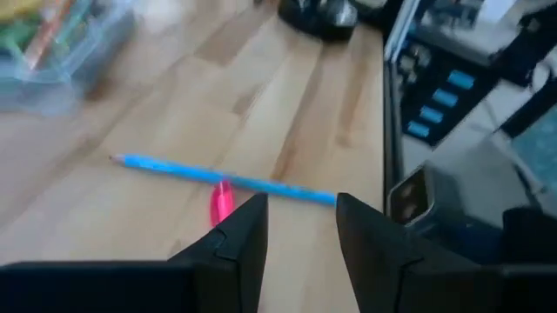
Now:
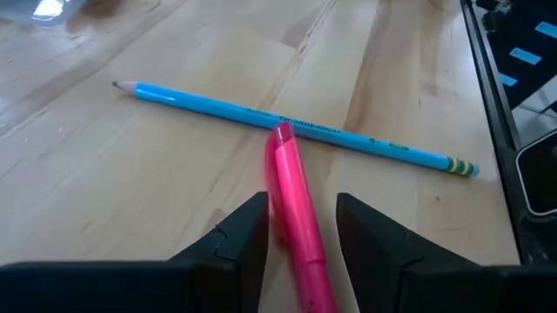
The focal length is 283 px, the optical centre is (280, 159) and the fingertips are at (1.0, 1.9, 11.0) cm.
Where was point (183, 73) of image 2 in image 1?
[156, 143]
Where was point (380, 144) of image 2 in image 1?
[294, 190]
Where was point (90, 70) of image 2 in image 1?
[91, 147]
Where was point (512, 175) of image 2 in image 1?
[388, 210]
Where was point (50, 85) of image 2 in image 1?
[64, 160]
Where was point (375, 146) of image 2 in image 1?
[291, 192]
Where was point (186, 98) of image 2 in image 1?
[158, 165]
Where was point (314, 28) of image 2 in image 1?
[256, 99]
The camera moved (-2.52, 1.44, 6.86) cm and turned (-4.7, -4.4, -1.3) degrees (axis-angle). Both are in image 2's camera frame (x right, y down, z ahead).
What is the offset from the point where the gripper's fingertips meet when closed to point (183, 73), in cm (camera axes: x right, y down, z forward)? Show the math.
In image 1: (156, 143)
Lens distortion: small
With the camera's turn undone = (156, 143) rotated by (4.7, 4.4, 1.3) degrees = (181, 118)
Disparity in y = 118 - 73 = 45 px
Pixels from centre = 118 - 159 = -41 px
Depth = (focal length * move down - pixels from centre * move ahead) / disparity = (283 * 1.44 - (-41) * 6.86) / 45 = (407.52 - (-281.26)) / 45 = 688.78 / 45 = 15.3 cm
Right of the camera = (x - centre x) * depth / focal length = (183 - 280) * 15.3 / 283 = -5.2 cm
Down from the camera = (y - centre y) * depth / focal length = (73 - 159) * 15.3 / 283 = -4.6 cm
From the fingertips = (right, down, depth) - fingertips = (-5.2, -4.6, 15.3) - (1.0, 1.9, 11.0) = (-6.2, -6.5, 4.3) cm
Between the fingers? no
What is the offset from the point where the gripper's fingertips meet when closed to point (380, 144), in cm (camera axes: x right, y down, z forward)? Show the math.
In image 1: (294, 190)
Lens distortion: small
With the camera's turn undone = (294, 190) rotated by (4.7, 4.4, 1.3) degrees = (315, 167)
Disparity in x = 315 - 380 = -65 px
Pixels from centre = 315 - 280 = 35 px
Depth = (focal length * move right - pixels from centre * move ahead) / disparity = (283 * (-2.52) - 35 * 6.86) / (-65) = (-713.16 - 240.1) / (-65) = -953.26 / (-65) = 14.7 cm
Right of the camera = (x - centre x) * depth / focal length = (380 - 280) * 14.7 / 283 = 5.2 cm
Down from the camera = (y - centre y) * depth / focal length = (144 - 159) * 14.7 / 283 = -0.8 cm
From the fingertips = (right, down, depth) - fingertips = (5.2, -0.8, 14.7) - (1.0, 1.9, 11.0) = (4.2, -2.7, 3.7) cm
Between the fingers? no
